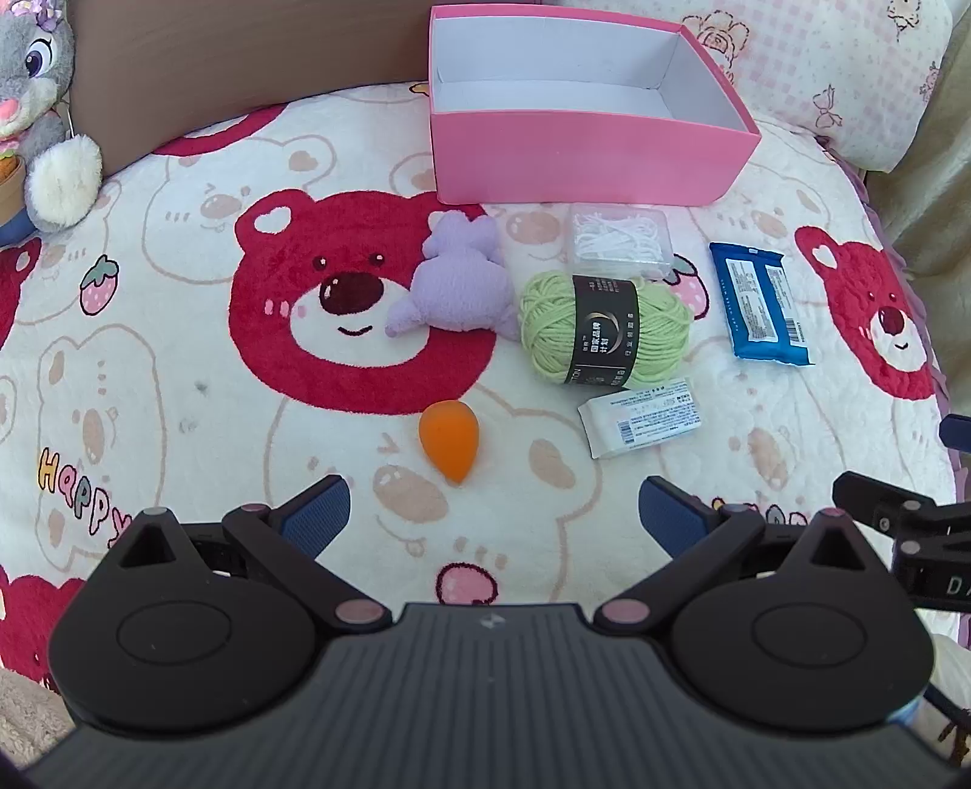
How wide do my fingers need to spread to hold the orange sponge egg near <451, 446>?
Answer:
approx. 3.9 centimeters
What is the Euclidean distance between the green yarn ball near <601, 328> and the orange sponge egg near <451, 446>?
Answer:
approx. 12.1 centimeters
What's the distance between the blue wipes pack near <762, 304> and the purple plush near <456, 286>?
Answer:
approx. 26.3 centimeters
Work out how far the orange sponge egg near <451, 446> is from the camera's viewpoint.
Answer:
approx. 28.6 centimeters
need distance the empty pink box near <583, 158> to the white packet near <644, 419>
Answer:
approx. 21.3 centimeters
